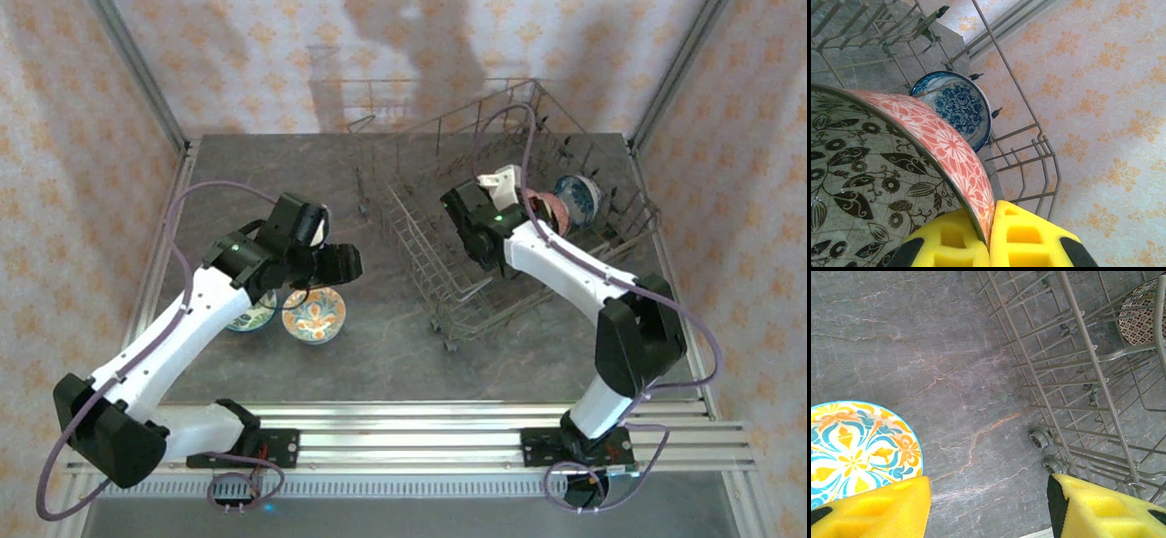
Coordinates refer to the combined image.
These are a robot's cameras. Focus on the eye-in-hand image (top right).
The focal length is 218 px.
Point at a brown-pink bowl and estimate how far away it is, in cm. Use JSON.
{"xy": [866, 167], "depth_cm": 12.5}
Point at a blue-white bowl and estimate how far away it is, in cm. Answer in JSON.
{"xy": [956, 107], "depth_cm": 32.0}
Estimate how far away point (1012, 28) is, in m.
0.535
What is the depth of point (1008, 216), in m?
0.076
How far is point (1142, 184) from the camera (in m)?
0.370
